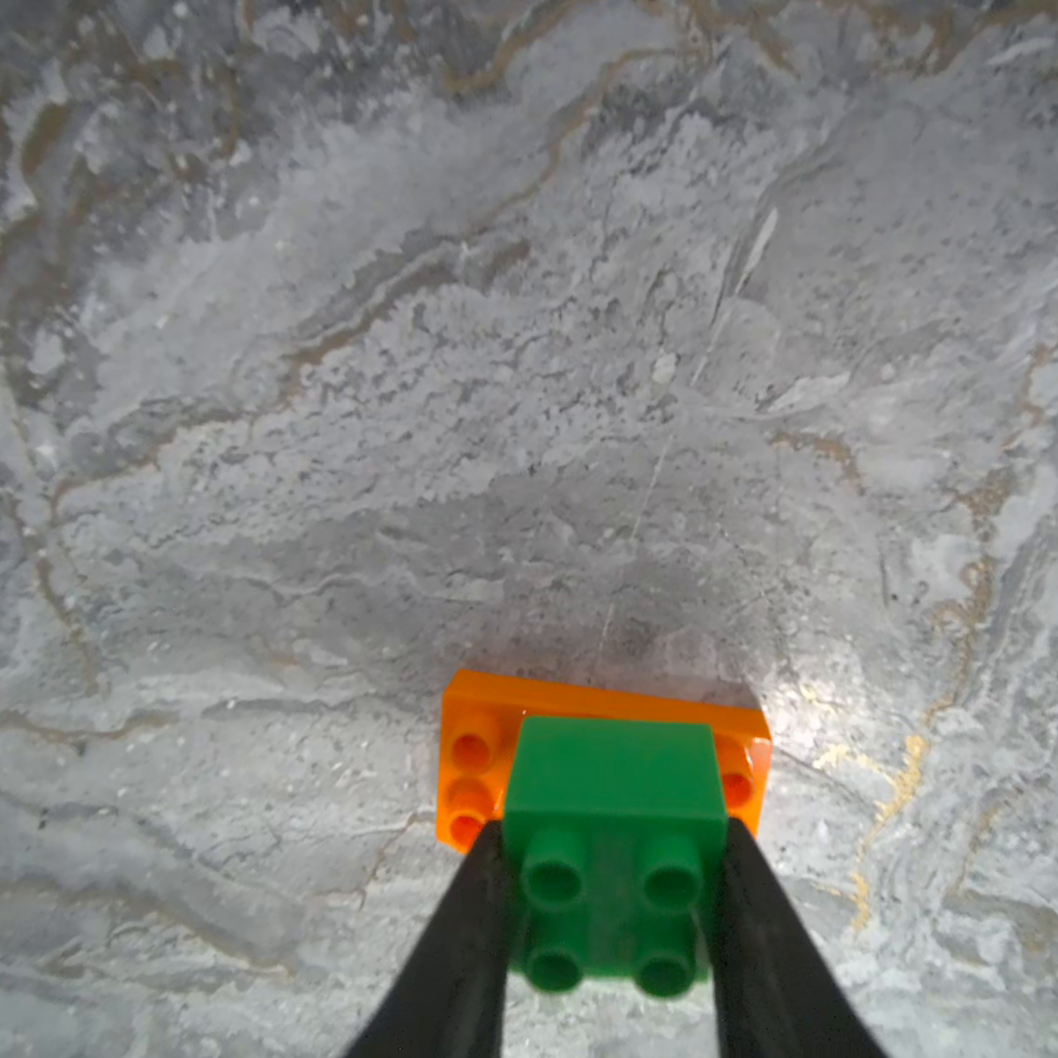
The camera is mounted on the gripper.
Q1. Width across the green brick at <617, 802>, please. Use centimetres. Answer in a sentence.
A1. To grasp the green brick at <617, 802>, the gripper must open about 3 cm.

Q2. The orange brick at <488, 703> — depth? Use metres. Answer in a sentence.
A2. The range from the camera to the orange brick at <488, 703> is 0.11 m.

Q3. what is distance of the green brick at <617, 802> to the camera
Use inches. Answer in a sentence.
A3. The green brick at <617, 802> has a depth from the camera of 3 in.

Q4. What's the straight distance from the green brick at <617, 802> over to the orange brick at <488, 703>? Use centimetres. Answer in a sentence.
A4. The actual distance between the green brick at <617, 802> and the orange brick at <488, 703> is close to 4 cm.

